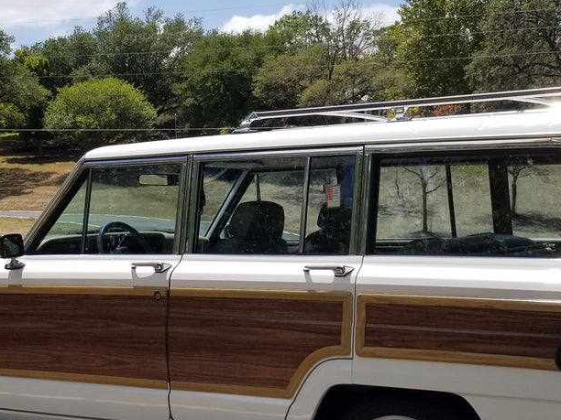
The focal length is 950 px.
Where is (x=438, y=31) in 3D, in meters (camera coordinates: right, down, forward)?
(8.82, -9.99, 52.94)

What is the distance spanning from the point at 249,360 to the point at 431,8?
50.6 meters

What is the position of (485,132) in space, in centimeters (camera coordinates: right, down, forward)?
(97, -37, 449)

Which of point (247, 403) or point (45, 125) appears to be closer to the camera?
point (247, 403)

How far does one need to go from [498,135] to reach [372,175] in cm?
67

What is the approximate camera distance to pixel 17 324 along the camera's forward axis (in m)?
5.60

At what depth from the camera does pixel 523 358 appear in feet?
13.5

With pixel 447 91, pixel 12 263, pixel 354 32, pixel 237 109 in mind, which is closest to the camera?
pixel 12 263

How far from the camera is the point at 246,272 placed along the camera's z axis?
492 centimetres

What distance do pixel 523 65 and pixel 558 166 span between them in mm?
45982

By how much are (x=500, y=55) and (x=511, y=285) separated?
45412 mm

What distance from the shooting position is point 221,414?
4902 millimetres

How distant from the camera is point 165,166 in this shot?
5.51 meters

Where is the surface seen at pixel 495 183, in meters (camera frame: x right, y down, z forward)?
(1.02, -0.13, 4.51)

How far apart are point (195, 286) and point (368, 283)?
3.27 ft

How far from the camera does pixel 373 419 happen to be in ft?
14.8

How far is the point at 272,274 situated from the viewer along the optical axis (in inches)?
190

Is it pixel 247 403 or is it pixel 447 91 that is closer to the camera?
pixel 247 403

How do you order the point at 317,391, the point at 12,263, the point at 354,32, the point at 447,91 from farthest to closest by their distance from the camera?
the point at 354,32 → the point at 447,91 → the point at 12,263 → the point at 317,391

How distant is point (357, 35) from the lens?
64.5 meters

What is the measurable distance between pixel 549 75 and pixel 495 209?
48.5 meters

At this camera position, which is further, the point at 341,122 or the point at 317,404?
the point at 341,122

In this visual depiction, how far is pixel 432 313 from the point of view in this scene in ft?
14.2
